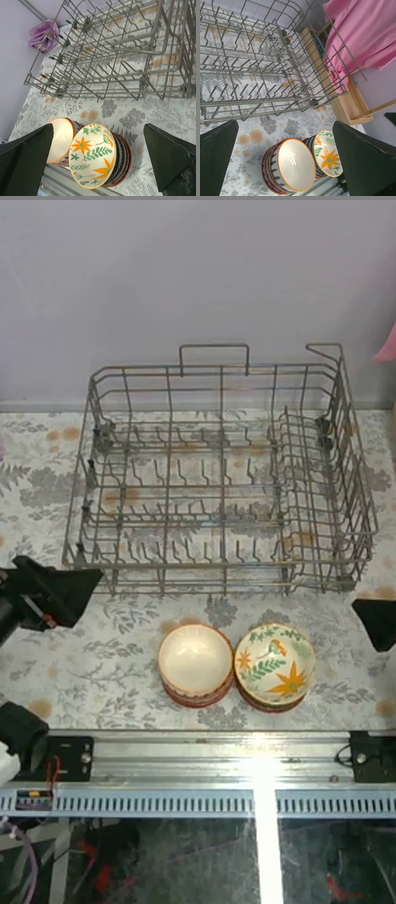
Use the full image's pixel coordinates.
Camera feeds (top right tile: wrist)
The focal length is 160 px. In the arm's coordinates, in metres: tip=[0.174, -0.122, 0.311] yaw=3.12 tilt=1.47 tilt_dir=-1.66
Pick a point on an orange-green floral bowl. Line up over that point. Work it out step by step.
Orange-green floral bowl: pixel (330, 157)
Where the gripper would land: (212, 167)
Gap right in the picture ~ 0.304 m
Gap up in the picture ~ 0.045 m
Picture right, in the arm's axes = (cos(yaw), sin(yaw)) = (cos(3.12), sin(3.12)) = (-1.000, 0.022)
Picture up, in the arm's axes = (-sin(yaw), cos(yaw)) = (-0.022, -1.000)
Move = gap right * picture right + gap up * picture up = 0.304 * (-1.000, 0.022) + 0.045 * (-0.022, -1.000) = (-0.305, -0.038) m
New position = tip + move = (0.174, -0.122) + (-0.305, -0.038) = (-0.131, -0.160) m
Length of the move = sqrt((-0.305)**2 + (-0.038)**2) = 0.307 m
Already lined up (within 0.02 m)? 0.307 >= 0.02, so no
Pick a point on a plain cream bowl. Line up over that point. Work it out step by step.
Plain cream bowl: pixel (293, 163)
Where the gripper would land: (212, 167)
Gap right in the picture ~ 0.156 m
Gap up in the picture ~ 0.008 m
Picture right, in the arm's axes = (cos(yaw), sin(yaw)) = (cos(3.12), sin(3.12)) = (-1.000, 0.022)
Picture up, in the arm's axes = (-sin(yaw), cos(yaw)) = (-0.022, -1.000)
Move = gap right * picture right + gap up * picture up = 0.156 * (-1.000, 0.022) + 0.008 * (-0.022, -1.000) = (-0.156, -0.005) m
New position = tip + move = (0.174, -0.122) + (-0.156, -0.005) = (0.018, -0.127) m
Length of the move = sqrt((-0.156)**2 + (-0.005)**2) = 0.156 m
Already lined up (within 0.02 m)? 0.156 >= 0.02, so no
